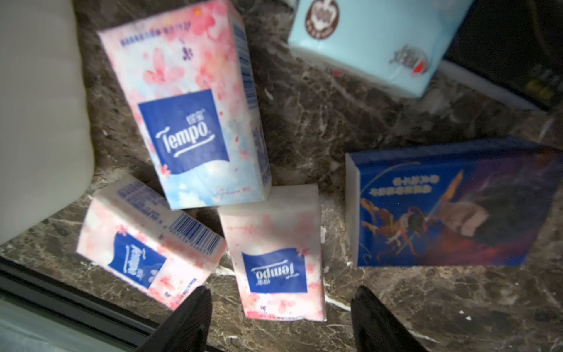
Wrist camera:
Prompt: Seen through the back of a slide of this image, which side holds the dark blue figure pack located at (450, 206), right or left?
(A) left (B) right
Response: A

Prompt: On the horizontal interval spanning the centers of the pink-white pack located at (274, 253) and the dark blue figure pack located at (450, 206), which end, right or left, is the pink-white pack located at (274, 253) at?
(A) left (B) right
Response: A

